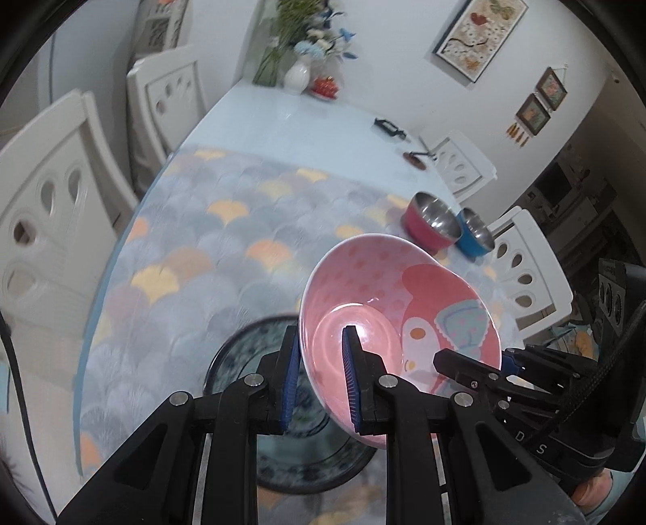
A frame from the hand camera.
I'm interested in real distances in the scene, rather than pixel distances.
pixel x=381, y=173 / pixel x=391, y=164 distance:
10 cm.
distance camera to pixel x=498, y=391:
10 cm.
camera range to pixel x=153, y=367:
18 cm.
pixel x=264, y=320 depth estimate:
23 cm.
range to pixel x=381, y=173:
58 cm.
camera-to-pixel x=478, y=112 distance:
89 cm.
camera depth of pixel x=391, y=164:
65 cm.
